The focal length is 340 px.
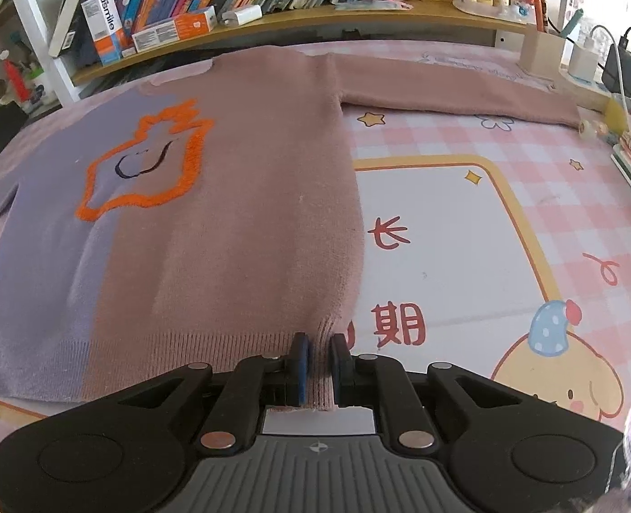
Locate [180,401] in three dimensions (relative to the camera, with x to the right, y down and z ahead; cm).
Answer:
(-3.1, 3.3, 6.8)

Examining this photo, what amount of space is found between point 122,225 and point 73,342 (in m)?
0.10

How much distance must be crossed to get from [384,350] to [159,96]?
1.370 feet

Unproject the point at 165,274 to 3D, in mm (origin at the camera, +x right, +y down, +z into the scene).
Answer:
(-96, 11, 202)

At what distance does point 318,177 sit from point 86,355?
19.4cm

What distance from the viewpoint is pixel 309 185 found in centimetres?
23.5

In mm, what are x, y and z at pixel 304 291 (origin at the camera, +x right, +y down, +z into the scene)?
(-6, 18, 174)

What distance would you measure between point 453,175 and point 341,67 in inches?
8.41

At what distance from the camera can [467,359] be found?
0.521ft

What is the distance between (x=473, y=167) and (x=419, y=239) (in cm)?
9.3

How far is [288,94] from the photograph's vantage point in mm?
322

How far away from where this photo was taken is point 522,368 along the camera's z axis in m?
0.15

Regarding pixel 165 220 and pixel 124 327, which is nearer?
pixel 124 327

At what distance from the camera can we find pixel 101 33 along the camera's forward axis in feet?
1.36

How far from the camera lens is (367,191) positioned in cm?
23.8

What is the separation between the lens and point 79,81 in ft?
1.57

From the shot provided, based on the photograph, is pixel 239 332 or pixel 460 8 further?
pixel 460 8

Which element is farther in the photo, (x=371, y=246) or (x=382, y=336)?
(x=371, y=246)

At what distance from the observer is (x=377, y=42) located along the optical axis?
425 millimetres

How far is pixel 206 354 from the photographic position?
0.500 ft

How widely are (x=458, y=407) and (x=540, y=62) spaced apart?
1.602 feet

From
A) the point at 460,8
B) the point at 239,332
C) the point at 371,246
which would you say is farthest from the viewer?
the point at 460,8

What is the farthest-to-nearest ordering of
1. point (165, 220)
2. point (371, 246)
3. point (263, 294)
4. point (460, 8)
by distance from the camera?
1. point (460, 8)
2. point (165, 220)
3. point (371, 246)
4. point (263, 294)
